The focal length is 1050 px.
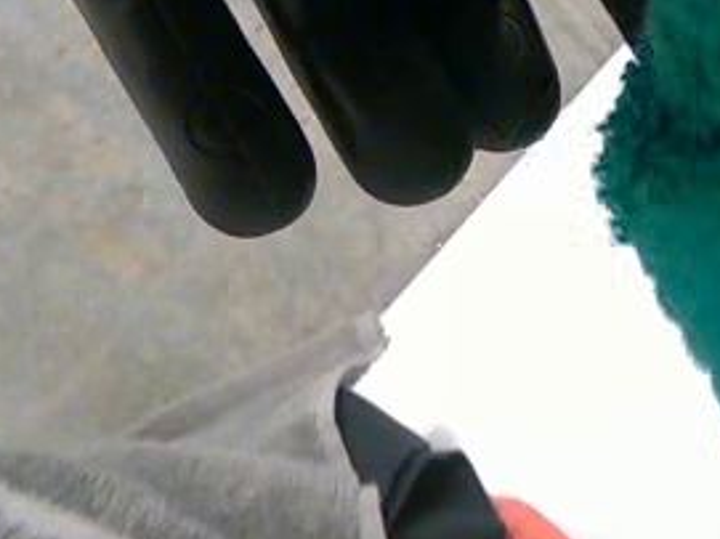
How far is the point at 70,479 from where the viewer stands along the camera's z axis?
28.2 centimetres

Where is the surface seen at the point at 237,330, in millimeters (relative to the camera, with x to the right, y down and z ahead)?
(-74, 38, 682)

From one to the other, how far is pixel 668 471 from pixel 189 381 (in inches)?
15.04

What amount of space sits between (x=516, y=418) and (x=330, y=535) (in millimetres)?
195

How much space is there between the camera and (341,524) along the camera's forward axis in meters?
0.294

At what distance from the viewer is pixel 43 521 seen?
0.857 ft

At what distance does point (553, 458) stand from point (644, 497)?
0.063 meters

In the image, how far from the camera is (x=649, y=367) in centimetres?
41.6

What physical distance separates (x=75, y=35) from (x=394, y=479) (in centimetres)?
38.0

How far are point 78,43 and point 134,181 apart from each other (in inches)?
3.37

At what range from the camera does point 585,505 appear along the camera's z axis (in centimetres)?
38.9

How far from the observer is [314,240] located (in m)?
0.680

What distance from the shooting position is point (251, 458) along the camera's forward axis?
1.050ft

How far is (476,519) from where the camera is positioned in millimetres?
365

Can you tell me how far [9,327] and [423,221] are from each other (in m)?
0.257

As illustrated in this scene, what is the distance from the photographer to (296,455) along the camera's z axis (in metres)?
0.352

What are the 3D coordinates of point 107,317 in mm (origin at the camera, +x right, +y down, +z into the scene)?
(-149, 28, 663)

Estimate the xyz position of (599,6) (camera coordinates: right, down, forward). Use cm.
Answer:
(16.3, -18.0, 69.0)
